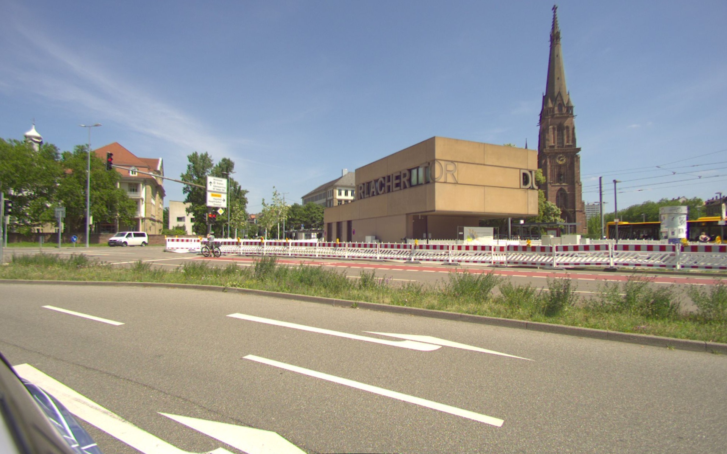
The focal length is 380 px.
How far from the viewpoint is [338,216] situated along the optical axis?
3954 centimetres

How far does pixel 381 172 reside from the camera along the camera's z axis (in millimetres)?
30784

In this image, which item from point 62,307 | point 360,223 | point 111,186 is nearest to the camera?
point 62,307

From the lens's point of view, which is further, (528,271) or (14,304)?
(528,271)

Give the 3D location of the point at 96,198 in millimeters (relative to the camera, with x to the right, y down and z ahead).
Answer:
(-49026, -5039, 70785)

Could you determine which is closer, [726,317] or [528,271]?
[726,317]

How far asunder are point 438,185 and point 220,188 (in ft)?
58.1

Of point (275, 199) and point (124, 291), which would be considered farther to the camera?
point (275, 199)

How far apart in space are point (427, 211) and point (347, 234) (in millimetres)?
14066

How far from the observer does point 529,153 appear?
2744cm

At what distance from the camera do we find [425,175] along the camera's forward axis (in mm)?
25166

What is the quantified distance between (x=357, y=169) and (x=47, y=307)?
29067 mm

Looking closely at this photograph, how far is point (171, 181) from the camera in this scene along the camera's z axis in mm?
27323

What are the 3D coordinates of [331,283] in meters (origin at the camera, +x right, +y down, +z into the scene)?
(-0.60, 1.28, 8.67)

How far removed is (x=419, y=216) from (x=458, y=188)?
3816mm

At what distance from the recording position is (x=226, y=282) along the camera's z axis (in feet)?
31.6

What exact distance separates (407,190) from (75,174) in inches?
3118

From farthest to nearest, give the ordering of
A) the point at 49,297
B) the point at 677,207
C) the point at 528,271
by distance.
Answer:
1. the point at 677,207
2. the point at 528,271
3. the point at 49,297

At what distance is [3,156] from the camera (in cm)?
6560

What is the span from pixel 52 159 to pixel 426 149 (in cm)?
7911

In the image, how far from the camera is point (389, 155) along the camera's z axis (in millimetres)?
29323

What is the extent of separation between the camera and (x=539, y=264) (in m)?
17.4

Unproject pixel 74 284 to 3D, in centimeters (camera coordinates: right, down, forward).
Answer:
(-810, 164, 1078)
